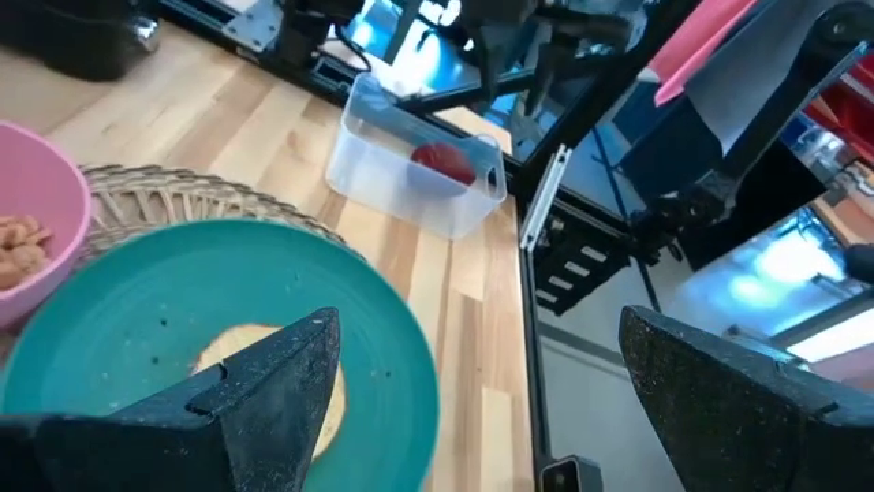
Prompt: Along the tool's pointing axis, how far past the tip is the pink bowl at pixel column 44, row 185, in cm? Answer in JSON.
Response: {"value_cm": 17.6}

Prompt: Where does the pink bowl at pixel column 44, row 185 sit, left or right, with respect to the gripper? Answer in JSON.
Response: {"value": "left"}

